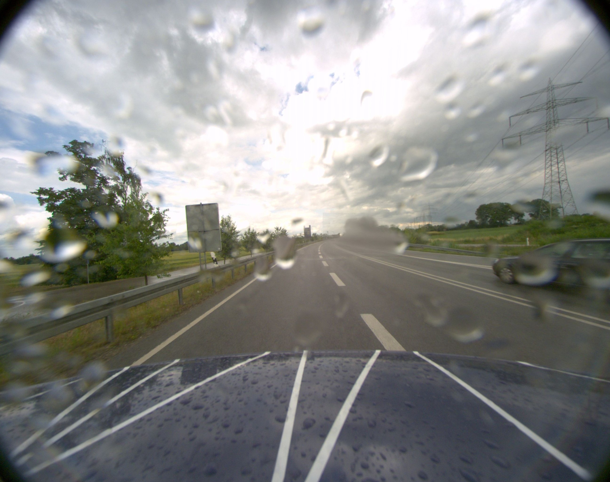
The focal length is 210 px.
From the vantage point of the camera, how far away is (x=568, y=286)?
5314 millimetres

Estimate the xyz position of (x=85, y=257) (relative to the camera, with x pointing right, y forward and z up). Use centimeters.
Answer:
(-2455, 2383, -153)

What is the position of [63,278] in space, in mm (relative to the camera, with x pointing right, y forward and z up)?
(-26247, 23201, -3766)

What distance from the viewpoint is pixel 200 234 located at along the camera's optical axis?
9.96 meters

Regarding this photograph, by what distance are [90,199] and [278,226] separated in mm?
32903

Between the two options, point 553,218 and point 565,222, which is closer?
point 565,222

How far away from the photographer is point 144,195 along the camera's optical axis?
1140 centimetres

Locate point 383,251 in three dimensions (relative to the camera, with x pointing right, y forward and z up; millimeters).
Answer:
(9896, 27261, -1023)

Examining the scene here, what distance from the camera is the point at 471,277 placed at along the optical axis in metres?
9.00

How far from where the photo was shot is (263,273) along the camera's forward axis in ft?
37.6

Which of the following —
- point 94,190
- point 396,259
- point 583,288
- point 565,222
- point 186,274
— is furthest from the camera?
point 565,222

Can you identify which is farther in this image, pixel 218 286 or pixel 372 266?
pixel 372 266

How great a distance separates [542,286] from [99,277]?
3644 centimetres

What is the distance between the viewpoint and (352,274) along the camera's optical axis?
34.6 ft

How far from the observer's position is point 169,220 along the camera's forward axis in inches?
482

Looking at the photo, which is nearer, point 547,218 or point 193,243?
point 193,243

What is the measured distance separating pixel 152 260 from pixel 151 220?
283 cm

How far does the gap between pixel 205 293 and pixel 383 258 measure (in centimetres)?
1477

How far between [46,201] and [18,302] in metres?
15.3

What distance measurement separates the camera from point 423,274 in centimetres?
1008

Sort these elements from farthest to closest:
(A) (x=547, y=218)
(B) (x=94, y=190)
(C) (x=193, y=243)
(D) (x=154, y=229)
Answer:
1. (A) (x=547, y=218)
2. (B) (x=94, y=190)
3. (D) (x=154, y=229)
4. (C) (x=193, y=243)

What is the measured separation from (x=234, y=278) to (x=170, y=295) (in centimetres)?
573

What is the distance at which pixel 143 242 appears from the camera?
36.4 feet
